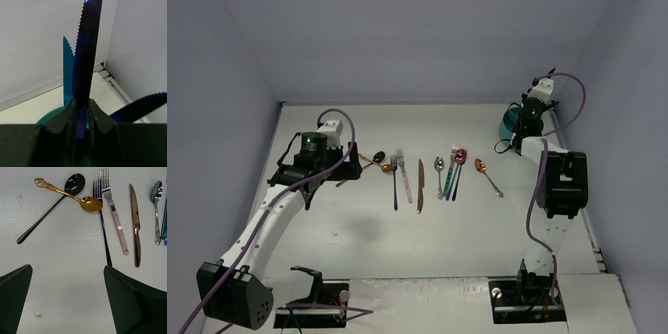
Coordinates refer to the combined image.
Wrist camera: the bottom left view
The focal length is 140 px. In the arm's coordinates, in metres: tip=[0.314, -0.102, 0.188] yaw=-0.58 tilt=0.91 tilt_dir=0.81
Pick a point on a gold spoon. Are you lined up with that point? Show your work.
Gold spoon: at (91, 203)
Going straight down, the gripper lands at: (54, 260)
Offset right in the picture ≈ 0.081 m
Offset up in the picture ≈ 0.130 m
Picture right, in the arm's axes = (cos(yaw), sin(yaw)) = (cos(-0.58), sin(-0.58)) = (0.836, -0.548)
Picture up, in the arm's axes = (-sin(yaw), cos(yaw)) = (0.548, 0.836)
Move = offset right * picture right + offset up * picture up = 0.081 * (0.836, -0.548) + 0.130 * (0.548, 0.836) = (0.139, 0.064) m
New position = tip + move = (0.314, -0.102) + (0.139, 0.064) = (0.453, -0.038) m
Distance to move = sqrt(0.139^2 + 0.064^2) = 0.153 m
Lined up (within 0.02 m)? 0.153 >= 0.02, so no
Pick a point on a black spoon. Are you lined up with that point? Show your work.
Black spoon: at (74, 183)
Going straight down, the gripper lands at: (54, 260)
Offset right in the picture ≈ 0.042 m
Offset up in the picture ≈ 0.170 m
Picture right, in the arm's axes = (cos(yaw), sin(yaw)) = (cos(-0.58), sin(-0.58)) = (0.836, -0.548)
Picture up, in the arm's axes = (-sin(yaw), cos(yaw)) = (0.548, 0.836)
Move = offset right * picture right + offset up * picture up = 0.042 * (0.836, -0.548) + 0.170 * (0.548, 0.836) = (0.128, 0.119) m
New position = tip + move = (0.314, -0.102) + (0.128, 0.119) = (0.442, 0.017) m
Distance to move = sqrt(0.128^2 + 0.119^2) = 0.175 m
Lined up (within 0.02 m)? 0.175 >= 0.02, so no
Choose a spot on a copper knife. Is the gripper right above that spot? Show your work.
Copper knife: at (135, 219)
Going straight down, the gripper lands at: (54, 260)
Offset right in the picture ≈ 0.205 m
Offset up in the picture ≈ 0.105 m
Picture right, in the arm's axes = (cos(yaw), sin(yaw)) = (cos(-0.58), sin(-0.58)) = (0.836, -0.548)
Picture up, in the arm's axes = (-sin(yaw), cos(yaw)) = (0.548, 0.836)
Move = offset right * picture right + offset up * picture up = 0.205 * (0.836, -0.548) + 0.105 * (0.548, 0.836) = (0.229, -0.025) m
New position = tip + move = (0.314, -0.102) + (0.229, -0.025) = (0.543, -0.127) m
Distance to move = sqrt(0.229^2 + (-0.025)^2) = 0.230 m
Lined up (within 0.02 m)? 0.230 >= 0.02, so no
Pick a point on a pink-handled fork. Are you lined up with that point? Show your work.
Pink-handled fork: at (116, 219)
Going straight down, the gripper lands at: (54, 260)
Offset right in the picture ≈ 0.149 m
Offset up in the picture ≈ 0.100 m
Picture right, in the arm's axes = (cos(yaw), sin(yaw)) = (cos(-0.58), sin(-0.58)) = (0.836, -0.548)
Picture up, in the arm's axes = (-sin(yaw), cos(yaw)) = (0.548, 0.836)
Move = offset right * picture right + offset up * picture up = 0.149 * (0.836, -0.548) + 0.100 * (0.548, 0.836) = (0.179, 0.002) m
New position = tip + move = (0.314, -0.102) + (0.179, 0.002) = (0.493, -0.100) m
Distance to move = sqrt(0.179^2 + 0.002^2) = 0.179 m
Lined up (within 0.02 m)? 0.179 >= 0.02, so no
